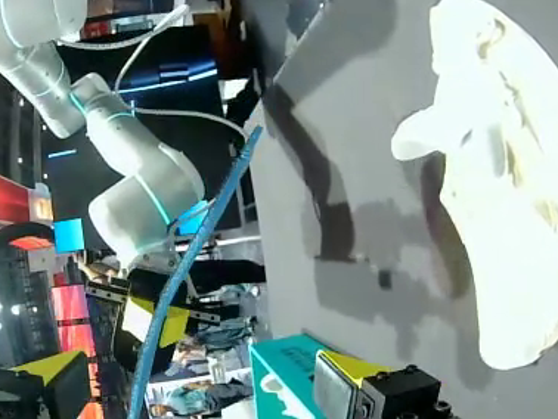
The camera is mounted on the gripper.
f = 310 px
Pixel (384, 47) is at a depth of 36 cm.
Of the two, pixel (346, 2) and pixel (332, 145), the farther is pixel (332, 145).
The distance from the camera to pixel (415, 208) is 36 cm.
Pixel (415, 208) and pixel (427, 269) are 7 cm apart.
